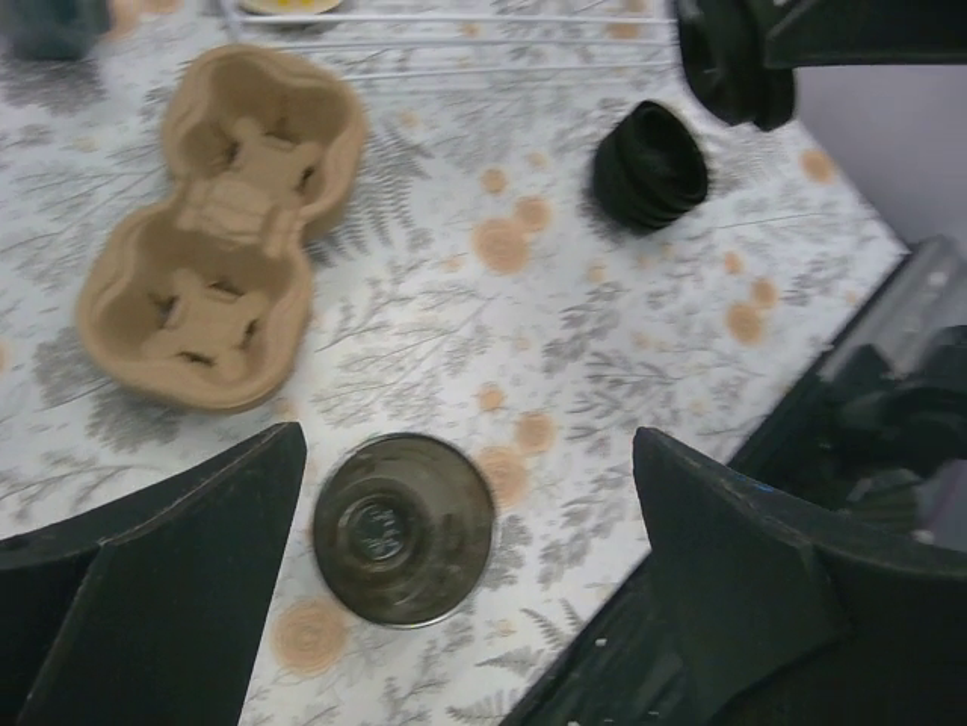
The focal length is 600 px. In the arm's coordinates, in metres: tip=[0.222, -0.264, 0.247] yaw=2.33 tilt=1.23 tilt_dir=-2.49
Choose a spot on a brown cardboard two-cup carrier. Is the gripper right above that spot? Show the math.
Brown cardboard two-cup carrier: at (197, 301)
Spot straight below the gripper: (360, 518)
Offset right in the picture: about -0.105 m
Offset up in the picture: about 0.118 m
Picture right, in the arm's axes = (cos(yaw), sin(yaw)) = (cos(2.33), sin(2.33)) = (-0.688, 0.725)
Picture up, in the arm's axes = (-sin(yaw), cos(yaw)) = (-0.725, -0.688)
Move = offset right * picture right + offset up * picture up = -0.105 * (-0.688, 0.725) + 0.118 * (-0.725, -0.688) = (-0.013, -0.157) m
Target = tip + move = (0.222, -0.264) + (-0.013, -0.157) = (0.209, -0.421) m
Distance to move = sqrt((-0.013)^2 + (-0.157)^2) = 0.158 m
Lined up (within 0.02 m)? 0.158 >= 0.02, so no
